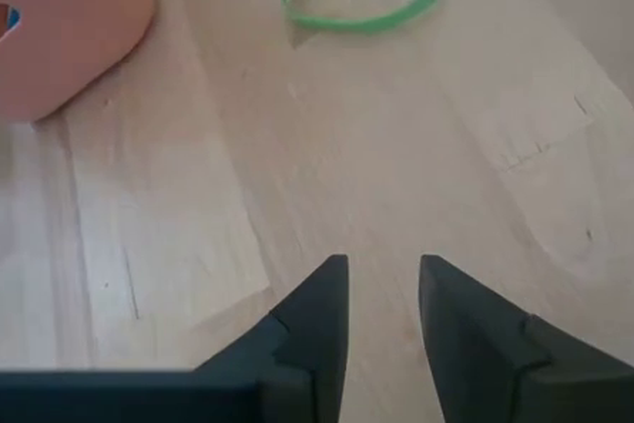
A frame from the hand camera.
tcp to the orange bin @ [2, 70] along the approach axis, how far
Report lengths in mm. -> 138 millimeters
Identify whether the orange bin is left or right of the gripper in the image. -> left
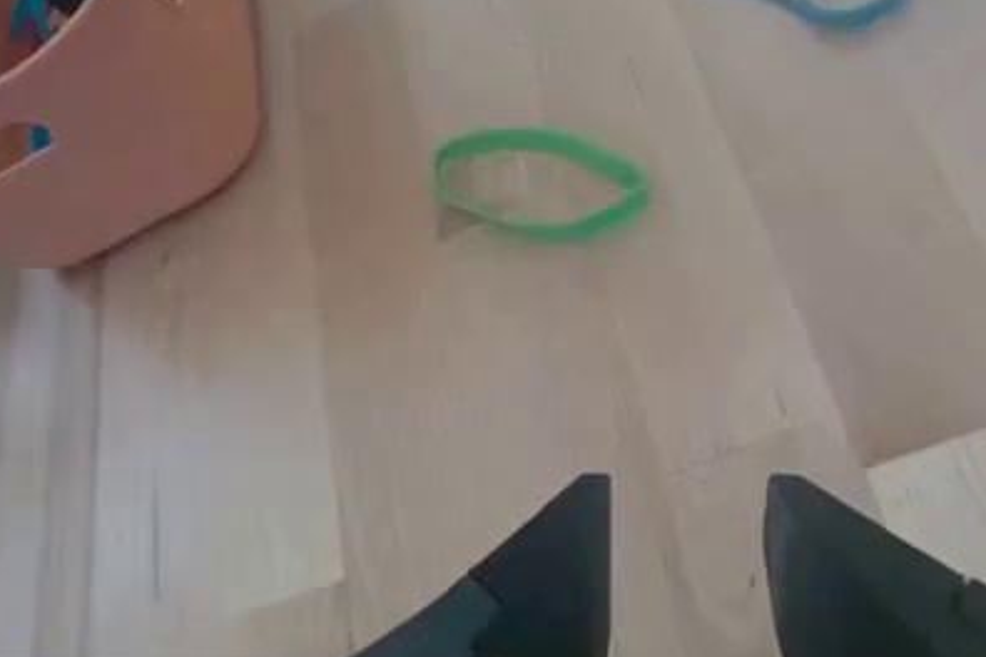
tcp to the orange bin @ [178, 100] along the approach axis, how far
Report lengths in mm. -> 183 millimeters
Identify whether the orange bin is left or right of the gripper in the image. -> left
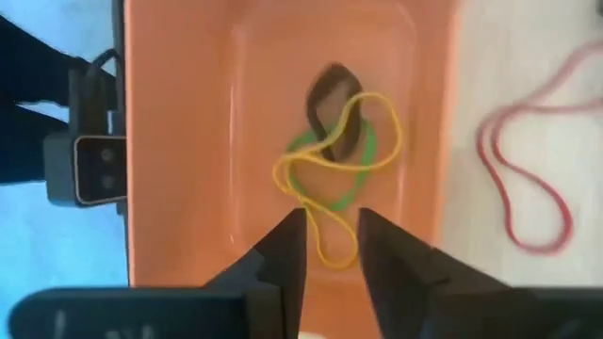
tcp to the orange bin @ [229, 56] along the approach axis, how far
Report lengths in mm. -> 114 millimeters
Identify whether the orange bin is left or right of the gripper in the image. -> left
